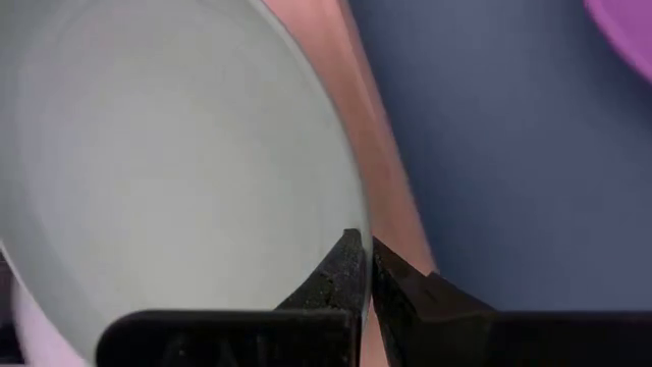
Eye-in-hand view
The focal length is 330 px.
Are the camera and the spot at [404, 139] separated by more than 11 centimeters?
Yes.

For the log: distance between the spot at [121, 86] and the spot at [556, 88]? Tell me briefly.
Around 17.4 centimeters.

From the camera, how far is the spot at [204, 263]? Tell me briefly.
14.9 centimeters, roughly.

What is the distance between the camera and the spot at [583, 221]? Answer in a sentence.
Its depth is about 12.6 centimeters.

Depth of the spot at [121, 86] from the viewer? Answer in a sentence.
The depth is 13.6 centimeters.

Please report the distance between the lens and the spot at [413, 293]. Tell me briefly.
Somewhere near 6.5 centimeters.

